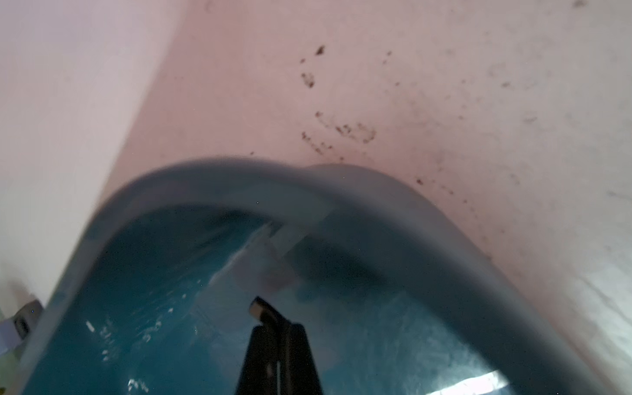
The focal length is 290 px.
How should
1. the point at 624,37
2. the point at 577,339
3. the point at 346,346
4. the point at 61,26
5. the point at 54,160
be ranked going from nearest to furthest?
the point at 624,37 → the point at 577,339 → the point at 346,346 → the point at 61,26 → the point at 54,160

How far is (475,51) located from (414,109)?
20mm

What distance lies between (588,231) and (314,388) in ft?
0.25

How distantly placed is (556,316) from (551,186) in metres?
0.04

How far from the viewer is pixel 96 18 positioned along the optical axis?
127mm

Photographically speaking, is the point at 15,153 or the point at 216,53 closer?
the point at 216,53

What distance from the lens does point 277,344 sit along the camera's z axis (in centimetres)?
8.4

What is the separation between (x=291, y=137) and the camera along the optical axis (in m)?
0.10

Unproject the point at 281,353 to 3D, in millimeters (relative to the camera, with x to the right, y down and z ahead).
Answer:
(-10, 39, 81)

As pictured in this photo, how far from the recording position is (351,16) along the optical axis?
3.47 inches

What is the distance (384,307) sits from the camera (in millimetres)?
108

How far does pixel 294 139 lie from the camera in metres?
0.10

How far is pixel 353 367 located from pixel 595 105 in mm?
105

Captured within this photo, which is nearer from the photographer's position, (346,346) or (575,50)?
(575,50)

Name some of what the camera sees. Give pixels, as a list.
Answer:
- small black wing nut [259,307]

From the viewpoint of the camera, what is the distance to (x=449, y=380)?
0.10 meters

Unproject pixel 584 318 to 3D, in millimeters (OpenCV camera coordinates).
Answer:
(71, 30, 89)

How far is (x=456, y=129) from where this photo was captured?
3.40 inches
